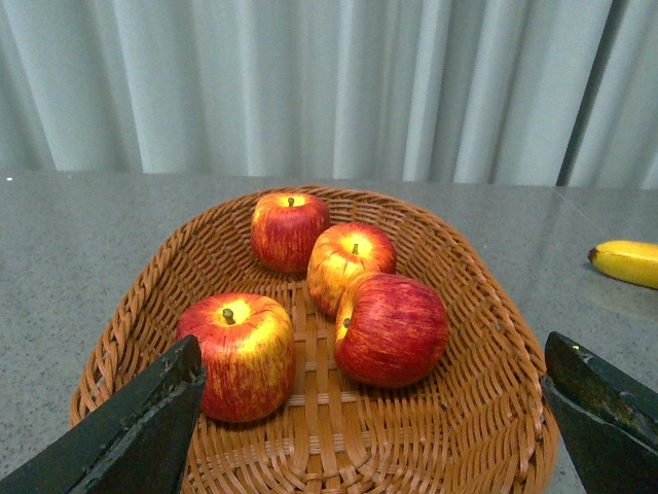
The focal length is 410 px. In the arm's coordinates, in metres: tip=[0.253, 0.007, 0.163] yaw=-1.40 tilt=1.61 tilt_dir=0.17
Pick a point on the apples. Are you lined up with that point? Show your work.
Apples: at (391, 327)
Spot straight below the gripper: below the picture
Offset right in the picture ≈ 0.029 m
Offset up in the picture ≈ 0.105 m
Picture right, in the arm's axes = (cos(yaw), sin(yaw)) = (cos(-1.40), sin(-1.40)) = (0.170, -0.985)
Picture up, in the arm's axes = (-sin(yaw), cos(yaw)) = (0.985, 0.170)
Move = offset right × picture right + offset up × picture up = 0.029 × (0.170, -0.985) + 0.105 × (0.985, 0.170) = (0.108, -0.011) m
New position = tip + move = (0.253, 0.007) + (0.108, -0.011) = (0.361, -0.004) m
Distance to move = √(0.108² + (-0.011)²) = 0.109 m
Lined up (within 0.02 m)? 0.109 ≥ 0.02, so no
